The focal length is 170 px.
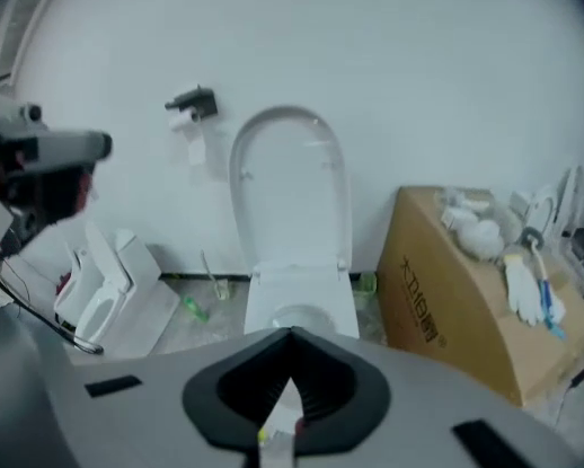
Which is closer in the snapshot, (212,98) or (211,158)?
(212,98)

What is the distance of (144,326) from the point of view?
79.8 cm

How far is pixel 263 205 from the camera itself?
21.64 inches

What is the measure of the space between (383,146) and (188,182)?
0.88 m

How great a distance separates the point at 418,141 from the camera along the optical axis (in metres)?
0.54

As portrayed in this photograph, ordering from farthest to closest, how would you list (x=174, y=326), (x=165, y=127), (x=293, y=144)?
(x=174, y=326) → (x=165, y=127) → (x=293, y=144)

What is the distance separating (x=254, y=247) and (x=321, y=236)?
0.25 m

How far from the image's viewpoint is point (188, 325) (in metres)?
0.94

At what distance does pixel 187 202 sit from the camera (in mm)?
817

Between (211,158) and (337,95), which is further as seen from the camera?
(211,158)

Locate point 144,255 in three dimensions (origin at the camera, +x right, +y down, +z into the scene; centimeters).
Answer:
(-90.1, 12.1, 83.8)

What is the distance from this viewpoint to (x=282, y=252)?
24.51 inches

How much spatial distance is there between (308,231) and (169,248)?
1.05 m

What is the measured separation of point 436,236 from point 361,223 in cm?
38.8

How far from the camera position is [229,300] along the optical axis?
1.08 m

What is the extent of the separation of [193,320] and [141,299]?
36.8 centimetres

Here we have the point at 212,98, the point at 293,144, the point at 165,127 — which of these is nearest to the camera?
the point at 293,144

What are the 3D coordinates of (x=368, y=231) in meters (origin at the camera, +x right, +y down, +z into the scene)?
(0.384, -0.014, 0.815)

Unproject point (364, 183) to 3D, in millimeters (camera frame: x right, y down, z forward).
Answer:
(306, -216, 675)

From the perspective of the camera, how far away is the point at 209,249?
39.97 inches

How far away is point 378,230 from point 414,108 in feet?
1.83

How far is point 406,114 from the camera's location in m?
0.49
